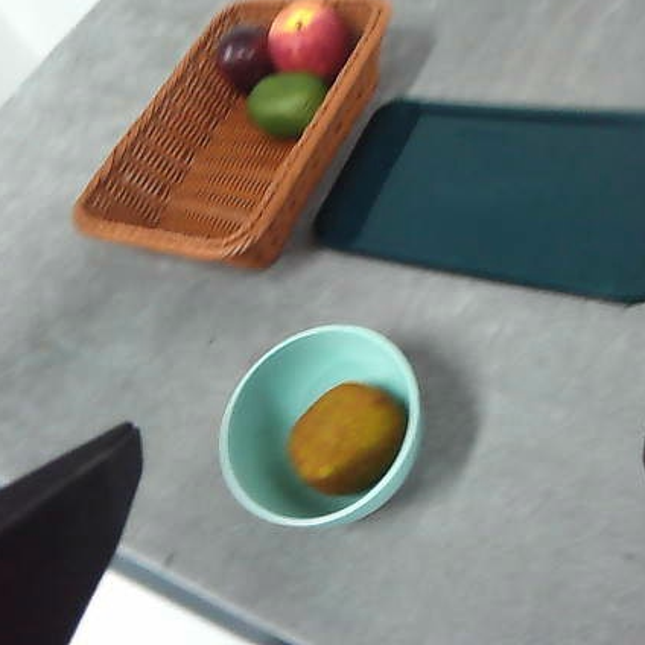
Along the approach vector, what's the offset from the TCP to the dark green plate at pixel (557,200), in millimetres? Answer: 370 millimetres
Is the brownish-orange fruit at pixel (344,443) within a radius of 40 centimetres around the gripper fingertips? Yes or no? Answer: yes
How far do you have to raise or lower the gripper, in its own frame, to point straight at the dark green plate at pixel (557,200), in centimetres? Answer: down by 5.3 centimetres
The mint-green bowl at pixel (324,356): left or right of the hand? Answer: left
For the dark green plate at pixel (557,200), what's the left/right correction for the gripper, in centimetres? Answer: right by 11.7 centimetres
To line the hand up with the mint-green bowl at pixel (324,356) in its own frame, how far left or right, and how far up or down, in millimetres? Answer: left by 43 millimetres / down by 132 millimetres
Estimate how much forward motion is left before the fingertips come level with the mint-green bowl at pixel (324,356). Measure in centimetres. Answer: 28.2 centimetres
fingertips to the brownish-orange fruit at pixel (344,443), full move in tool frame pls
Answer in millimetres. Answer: left by 28 millimetres / down by 159 millimetres / forward by 228 millimetres
